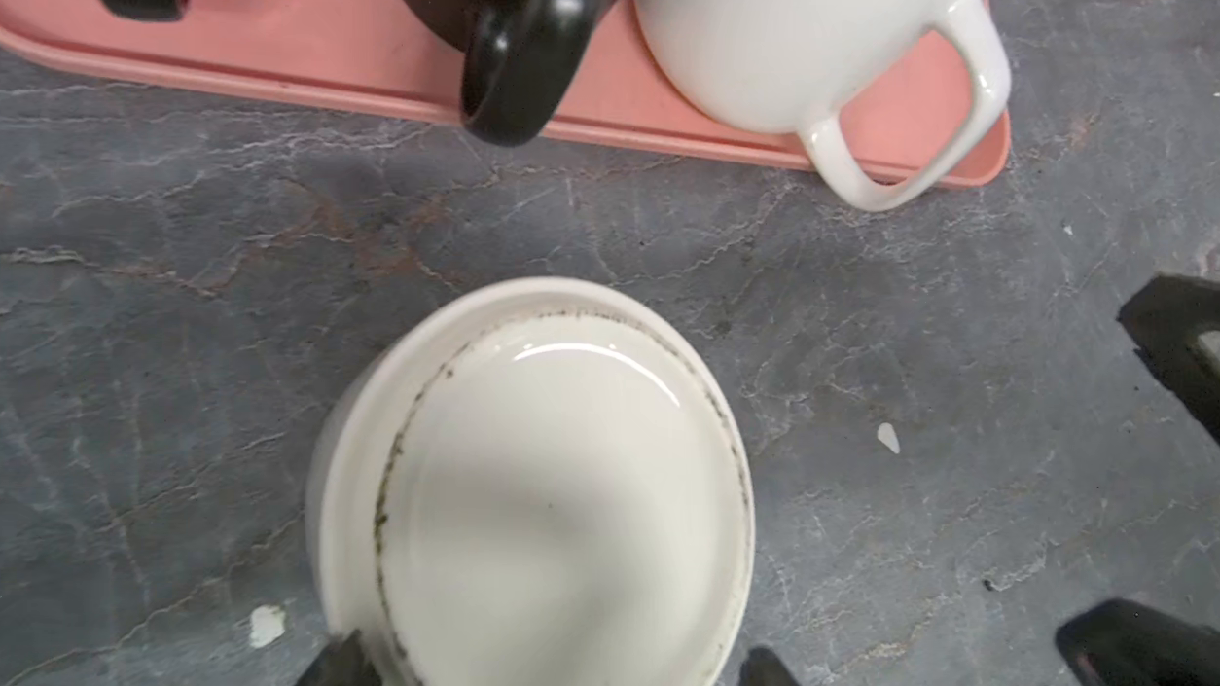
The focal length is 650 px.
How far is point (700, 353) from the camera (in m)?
0.224
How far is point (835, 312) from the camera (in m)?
0.251
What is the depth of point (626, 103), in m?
0.227
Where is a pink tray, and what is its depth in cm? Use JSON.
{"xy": [312, 36], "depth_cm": 18.8}
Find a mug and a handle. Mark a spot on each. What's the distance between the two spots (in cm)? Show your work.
Mug: at (526, 498), depth ≈ 10.9 cm
Handle: at (526, 49), depth ≈ 13.6 cm
Offset in the image plane ≈ 8.0 cm
Depth offset = 13.6 − 10.9 = 2.7 cm
Total distance = √(offset in the image plane² + depth offset²) = √(8.0² + 2.7²) = 8.4 cm
